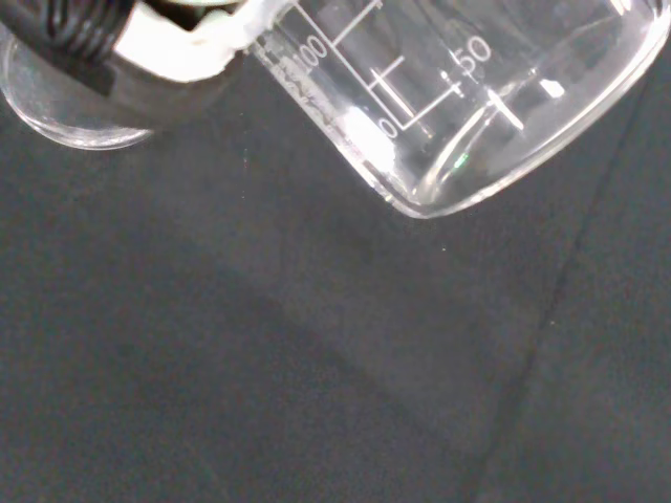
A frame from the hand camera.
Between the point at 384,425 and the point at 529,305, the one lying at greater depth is the point at 529,305.
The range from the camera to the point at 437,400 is 0.270 m.
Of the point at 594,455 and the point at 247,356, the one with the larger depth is the point at 594,455.
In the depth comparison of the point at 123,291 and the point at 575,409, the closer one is the point at 123,291.
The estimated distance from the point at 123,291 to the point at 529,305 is 0.182 m.
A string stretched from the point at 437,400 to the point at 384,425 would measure 0.027 m.
